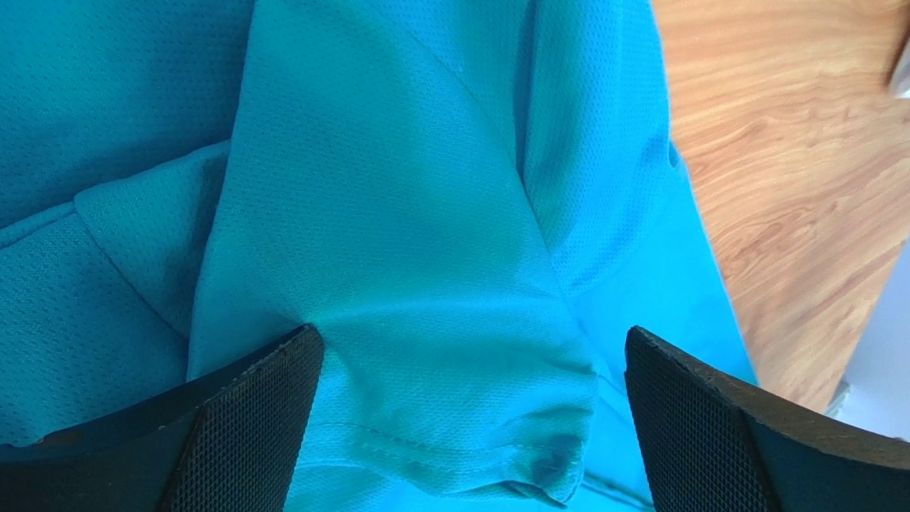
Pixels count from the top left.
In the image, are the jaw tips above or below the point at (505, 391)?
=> Above
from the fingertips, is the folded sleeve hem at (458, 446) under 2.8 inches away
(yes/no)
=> Yes
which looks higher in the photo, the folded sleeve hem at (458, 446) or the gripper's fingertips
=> The gripper's fingertips
